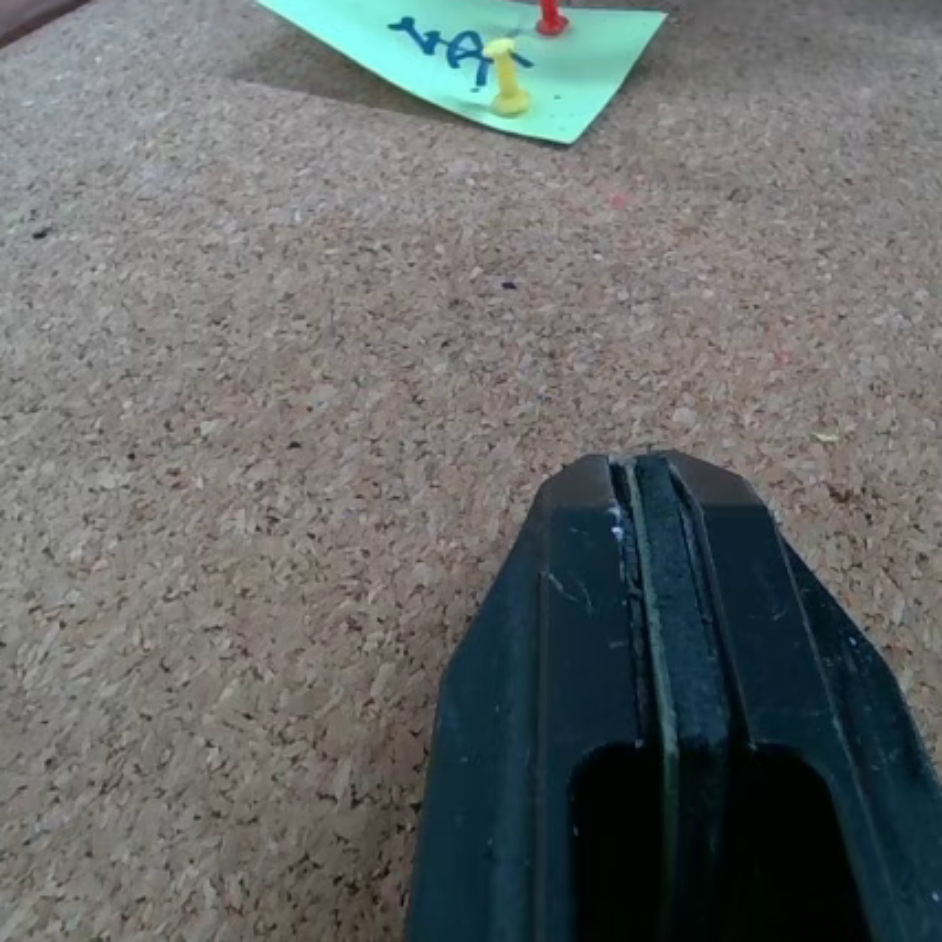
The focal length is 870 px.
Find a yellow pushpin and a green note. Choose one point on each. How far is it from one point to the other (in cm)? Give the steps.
Yellow pushpin: pixel (512, 102), depth ≈ 17.3 cm
Green note: pixel (413, 27), depth ≈ 19.2 cm
Difference across the image ≈ 3.3 cm
Depth difference = 19.2 − 17.3 = 1.9 cm
Straight-line distance = √(difference across the image² + depth difference²) = √(3.3² + 1.9²) = 3.8 cm
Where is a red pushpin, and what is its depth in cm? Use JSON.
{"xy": [550, 25], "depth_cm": 19.4}
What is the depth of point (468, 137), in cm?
16.6
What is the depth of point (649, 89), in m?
0.180
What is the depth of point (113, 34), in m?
0.190
